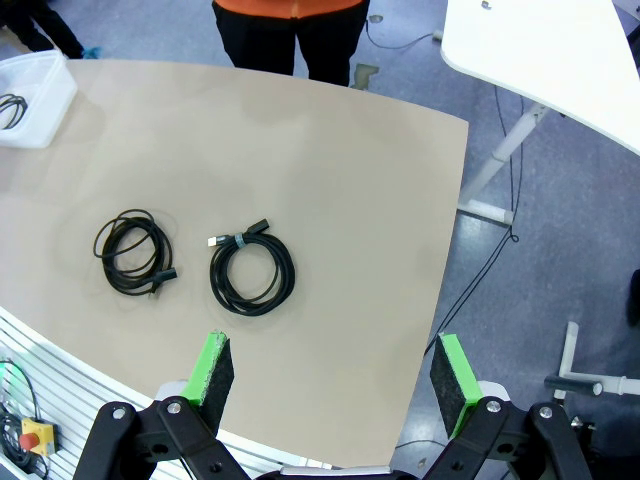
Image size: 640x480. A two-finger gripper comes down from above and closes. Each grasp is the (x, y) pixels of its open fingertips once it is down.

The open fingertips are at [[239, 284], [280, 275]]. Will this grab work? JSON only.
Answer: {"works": false, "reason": "too_narrow"}

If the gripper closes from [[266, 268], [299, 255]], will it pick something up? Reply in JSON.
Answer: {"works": true}

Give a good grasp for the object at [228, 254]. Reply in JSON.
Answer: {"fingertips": [[243, 322], [248, 291]]}

